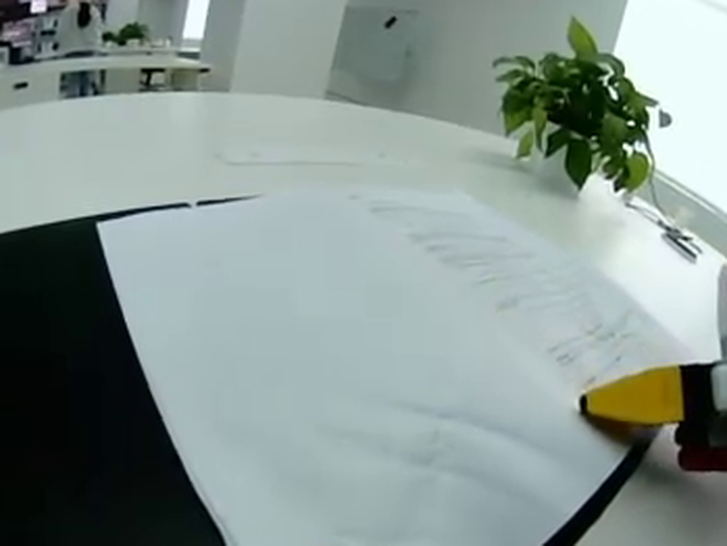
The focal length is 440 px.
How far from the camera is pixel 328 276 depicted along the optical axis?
0.823ft

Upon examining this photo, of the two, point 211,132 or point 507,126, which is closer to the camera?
point 211,132

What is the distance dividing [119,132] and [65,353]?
17.71 inches

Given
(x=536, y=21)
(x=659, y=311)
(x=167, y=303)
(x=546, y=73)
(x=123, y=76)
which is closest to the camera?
(x=167, y=303)

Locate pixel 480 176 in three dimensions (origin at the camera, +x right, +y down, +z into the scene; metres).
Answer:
(0.186, -0.159, 0.679)

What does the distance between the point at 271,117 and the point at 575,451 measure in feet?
2.30

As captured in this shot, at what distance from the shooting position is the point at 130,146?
43.7 centimetres

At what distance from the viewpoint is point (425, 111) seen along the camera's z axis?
3.02 metres

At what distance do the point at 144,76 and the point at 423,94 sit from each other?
3.38 m

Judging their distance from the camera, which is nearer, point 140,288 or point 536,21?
point 140,288

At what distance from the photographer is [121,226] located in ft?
0.86

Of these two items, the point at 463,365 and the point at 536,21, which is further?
the point at 536,21

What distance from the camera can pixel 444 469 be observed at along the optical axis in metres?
0.15

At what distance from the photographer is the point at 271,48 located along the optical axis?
254.0 cm

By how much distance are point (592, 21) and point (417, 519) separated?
2875 mm

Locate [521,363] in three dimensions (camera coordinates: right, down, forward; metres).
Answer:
(0.083, 0.045, 0.216)

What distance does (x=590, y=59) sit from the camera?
752 millimetres

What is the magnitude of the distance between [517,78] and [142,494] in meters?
1.01

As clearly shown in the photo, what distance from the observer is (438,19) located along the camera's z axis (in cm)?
278.8

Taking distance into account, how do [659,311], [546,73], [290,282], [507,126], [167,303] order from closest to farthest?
[167,303], [290,282], [659,311], [546,73], [507,126]

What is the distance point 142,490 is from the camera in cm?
11.4

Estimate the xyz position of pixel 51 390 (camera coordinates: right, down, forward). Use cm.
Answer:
(-12.2, 4.1, 13.5)

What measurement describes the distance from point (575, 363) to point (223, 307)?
0.641 feet
